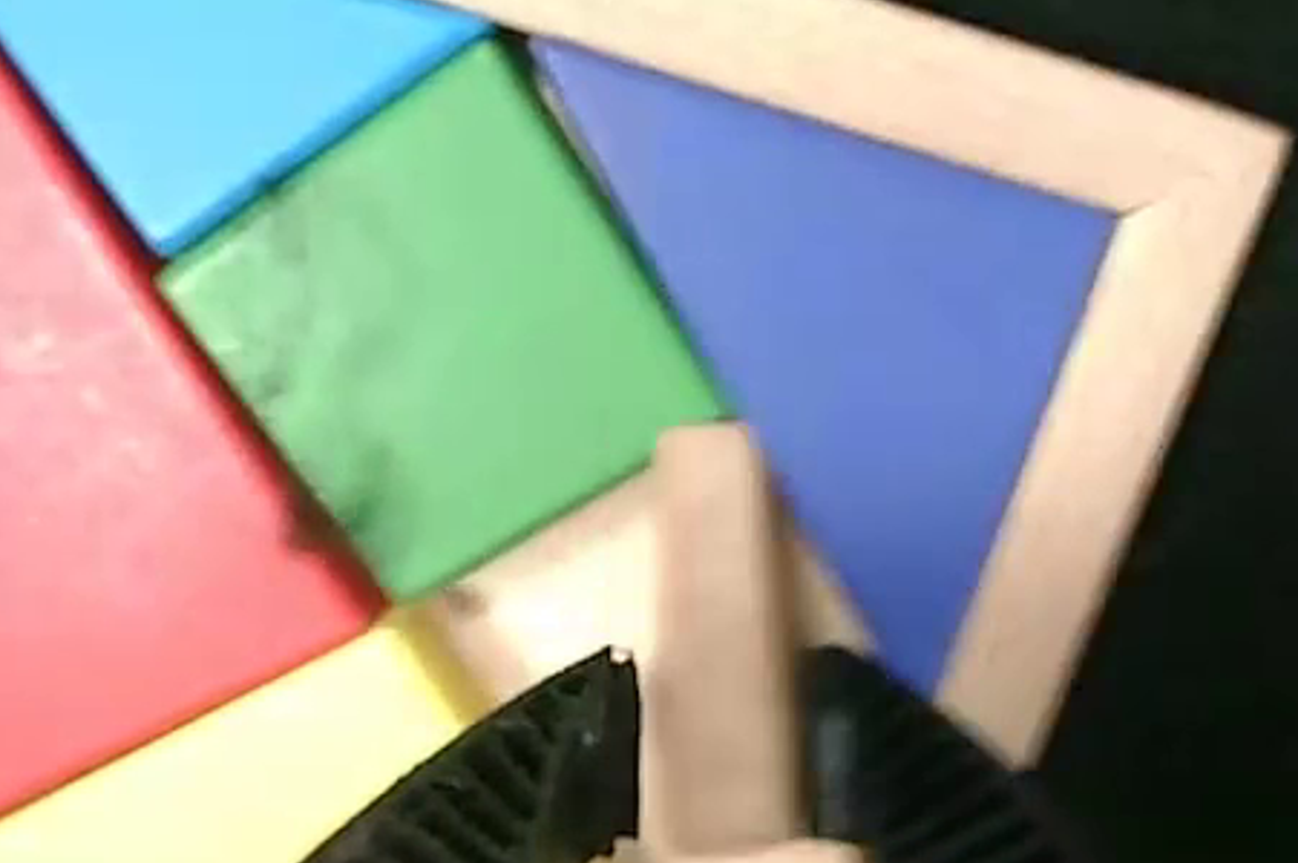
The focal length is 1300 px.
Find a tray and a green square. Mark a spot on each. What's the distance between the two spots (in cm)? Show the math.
Tray: pixel (1103, 398), depth ~ 11.5 cm
Green square: pixel (436, 355), depth ~ 11.7 cm
Gap across the image ~ 5.9 cm
Depth gap = 11.7 - 11.5 = 0.2 cm
Total distance = sqrt(gap across the image**2 + depth gap**2) = sqrt(5.9**2 + 0.2**2) = 5.9 cm
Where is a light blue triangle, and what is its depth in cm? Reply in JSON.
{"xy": [174, 35], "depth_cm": 11.0}
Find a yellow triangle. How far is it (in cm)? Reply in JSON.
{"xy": [174, 844], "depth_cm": 13.7}
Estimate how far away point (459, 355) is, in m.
0.117
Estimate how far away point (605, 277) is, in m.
0.114
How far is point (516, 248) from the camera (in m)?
0.114
